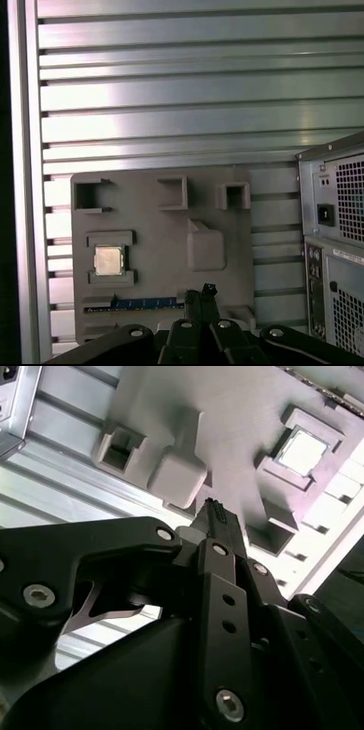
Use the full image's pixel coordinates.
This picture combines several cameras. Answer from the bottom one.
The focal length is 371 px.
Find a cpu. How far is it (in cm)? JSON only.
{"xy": [301, 453], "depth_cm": 33.5}
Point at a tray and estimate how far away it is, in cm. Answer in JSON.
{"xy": [199, 383], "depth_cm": 31.9}
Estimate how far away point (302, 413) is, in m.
0.316
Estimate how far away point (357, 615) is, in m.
1.545
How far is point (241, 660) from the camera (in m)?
0.079
